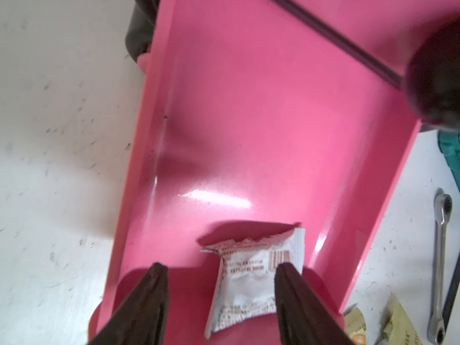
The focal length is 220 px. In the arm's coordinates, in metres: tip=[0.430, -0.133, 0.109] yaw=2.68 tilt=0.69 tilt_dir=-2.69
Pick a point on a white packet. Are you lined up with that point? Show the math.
White packet: pixel (244, 294)
Where the gripper would land if lowered straight down: (190, 240)
Gap right in the picture ≈ 0.025 m
Gap up in the picture ≈ -0.026 m
Picture right, in the arm's axes = (cos(yaw), sin(yaw)) = (cos(2.68), sin(2.68)) = (-0.895, 0.445)
Picture up, in the arm's axes = (-sin(yaw), cos(yaw)) = (-0.445, -0.895)
Move = gap right · picture right + gap up · picture up = 0.025 · (-0.895, 0.445) + (-0.026) · (-0.445, -0.895) = (-0.011, 0.034) m
Goal = tip + move = (0.430, -0.133) + (-0.011, 0.034) = (0.419, -0.099) m
Distance to move = √((-0.011)² + 0.034²) = 0.036 m
Lined up (within 0.02 m)? 0.036 ≥ 0.02, so no
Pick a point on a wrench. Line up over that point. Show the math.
Wrench: pixel (443, 203)
Where the gripper would land if lowered straight down: (190, 240)
Gap right in the picture ≈ 0.442 m
Gap up in the picture ≈ -0.016 m (measured in the arm's xy plane; from this camera angle, the point appears above the landing spot)
Picture right, in the arm's axes = (cos(yaw), sin(yaw)) = (cos(2.68), sin(2.68)) = (-0.895, 0.445)
Picture up, in the arm's axes = (-sin(yaw), cos(yaw)) = (-0.445, -0.895)
Move = gap right · picture right + gap up · picture up = 0.442 · (-0.895, 0.445) + (-0.016) · (-0.445, -0.895) = (-0.388, 0.211) m
Goal = tip + move = (0.430, -0.133) + (-0.388, 0.211) = (0.042, 0.078) m
Distance to move = √((-0.388)² + 0.211²) = 0.442 m
Lined up to begin with (within 0.02 m)? 0.442 ≥ 0.02, so no
